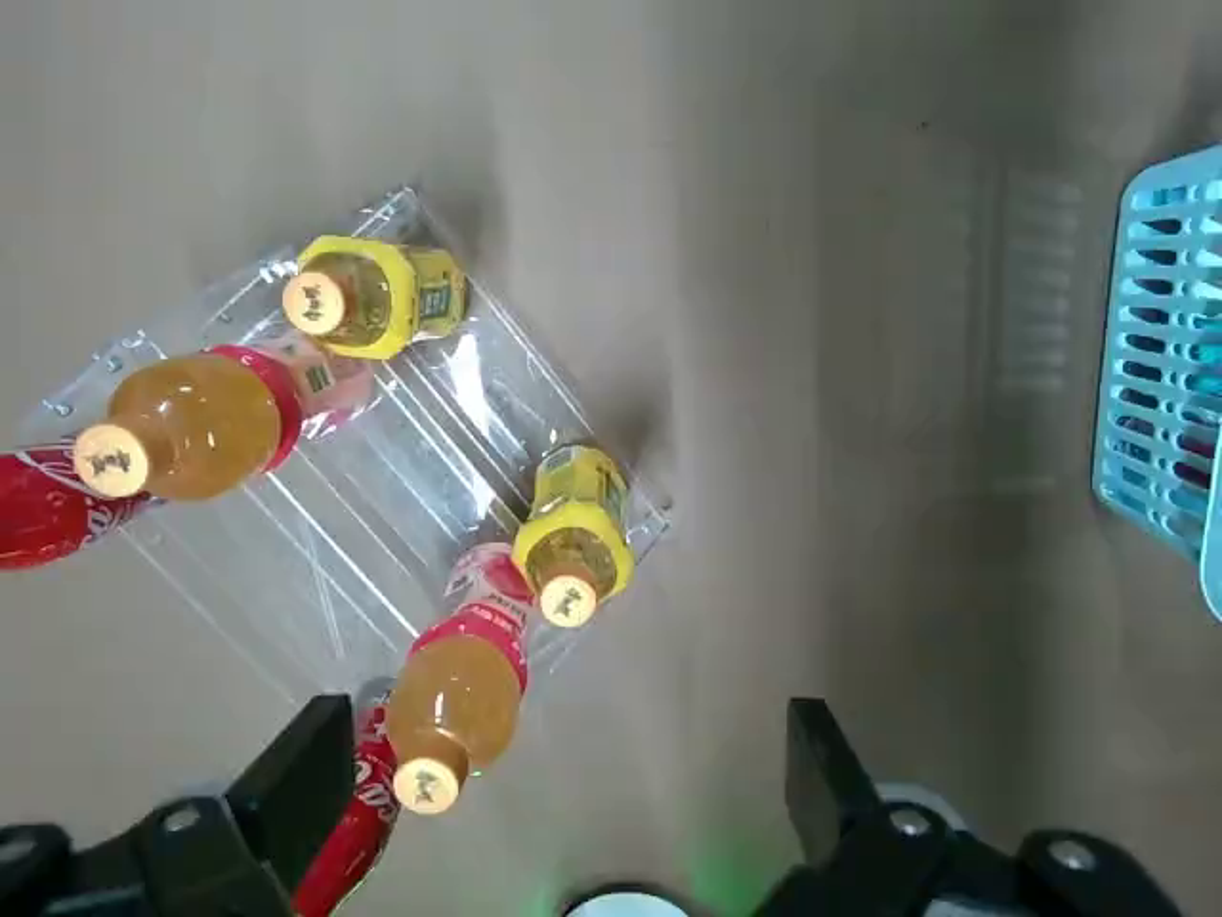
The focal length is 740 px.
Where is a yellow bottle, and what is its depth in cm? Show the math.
Position in the image: (367, 297)
Edge pixels: (367, 358), (380, 240)
Size in the image = sqrt((380 - 367)**2 + (358 - 240)**2) = 119 px
Real size ~ 6.1 cm
Depth = focal length * real size / size in the image = 740 * 6.1 / 119 = 37.9 cm
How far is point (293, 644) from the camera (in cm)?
61.8
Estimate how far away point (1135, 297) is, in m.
0.516
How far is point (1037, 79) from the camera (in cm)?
50.8
